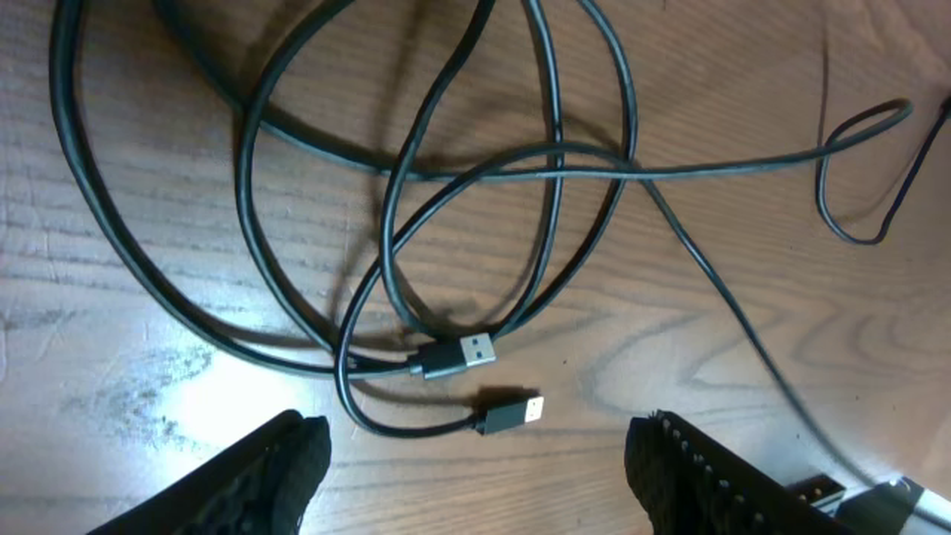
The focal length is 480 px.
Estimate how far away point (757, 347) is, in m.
0.353
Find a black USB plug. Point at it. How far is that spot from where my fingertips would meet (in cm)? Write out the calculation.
Where the fingertips would meet: pixel (474, 439), depth ≈ 9.5 cm
Black USB plug: pixel (440, 358), depth ≈ 19.2 cm
Ahead = object depth − fingertip depth = 19.2 − 9.5 = 9.7 cm
Right of the fingertips ≈ -1.4 cm
Down from the fingertips ≈ 0.2 cm
Distance = √(ahead² + right² + down²) = √(9.7² + (-1.4)² + 0.2²) = 9.8 cm
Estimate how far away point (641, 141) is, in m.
0.224
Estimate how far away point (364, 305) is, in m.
0.184
